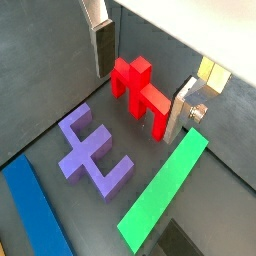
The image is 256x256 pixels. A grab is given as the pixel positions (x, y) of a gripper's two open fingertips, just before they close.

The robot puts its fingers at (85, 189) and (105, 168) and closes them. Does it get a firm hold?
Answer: Yes

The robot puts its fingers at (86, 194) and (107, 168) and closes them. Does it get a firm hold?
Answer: Yes

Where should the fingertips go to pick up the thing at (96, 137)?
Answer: [[64, 154], [104, 163]]

